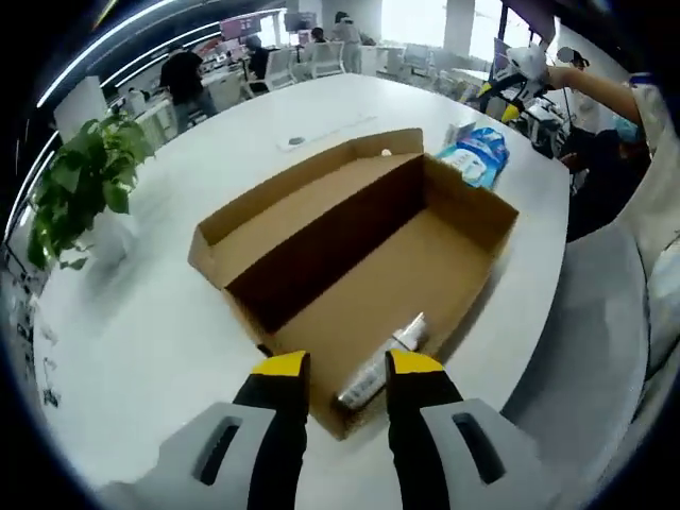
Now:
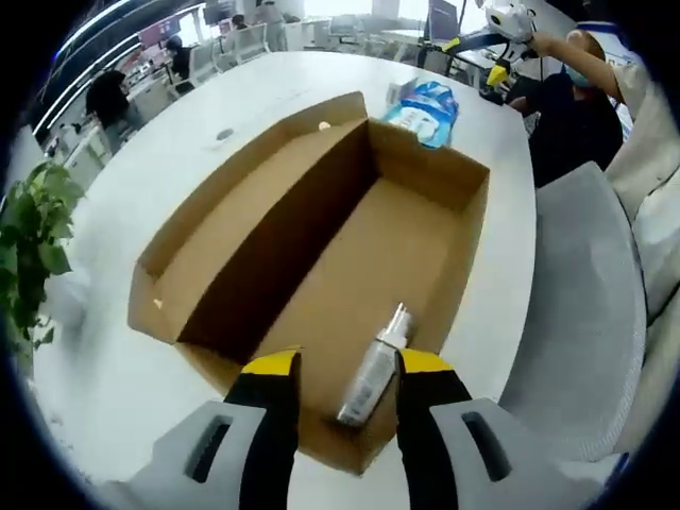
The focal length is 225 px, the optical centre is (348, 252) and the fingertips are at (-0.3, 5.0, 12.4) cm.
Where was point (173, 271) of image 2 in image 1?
[229, 242]
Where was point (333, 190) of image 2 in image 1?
[382, 210]
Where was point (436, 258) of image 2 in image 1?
[459, 284]
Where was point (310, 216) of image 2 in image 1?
[359, 226]
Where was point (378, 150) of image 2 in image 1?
[428, 184]
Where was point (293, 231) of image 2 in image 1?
[342, 234]
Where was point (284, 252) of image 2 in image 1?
[330, 250]
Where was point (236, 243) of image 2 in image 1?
[288, 234]
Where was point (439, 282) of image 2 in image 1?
[457, 302]
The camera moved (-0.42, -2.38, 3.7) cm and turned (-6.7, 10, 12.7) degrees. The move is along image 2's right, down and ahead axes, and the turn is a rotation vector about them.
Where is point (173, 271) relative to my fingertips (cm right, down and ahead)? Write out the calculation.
In image 1: (229, 242)
Lens distortion: too large to triangulate
Depth by eye ≈ 19.1 cm
Right of the camera ≈ -19.2 cm
Down from the camera ≈ 2.0 cm
From the fingertips = (right, down, depth) − fingertips = (-19.2, 2.0, 19.1) − (-0.3, 5.0, 12.4) = (-18.9, -3.0, 6.7) cm
Between the fingers? no
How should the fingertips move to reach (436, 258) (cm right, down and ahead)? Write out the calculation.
In image 1: (459, 284)
Lens distortion: too large to triangulate
Depth by eye ≈ 24.2 cm
Right of the camera ≈ 10.0 cm
Down from the camera ≈ 0.7 cm
From the fingertips = (right, down, depth) − fingertips = (10.0, 0.7, 24.2) − (-0.3, 5.0, 12.4) = (10.3, -4.3, 11.8) cm
Between the fingers? no
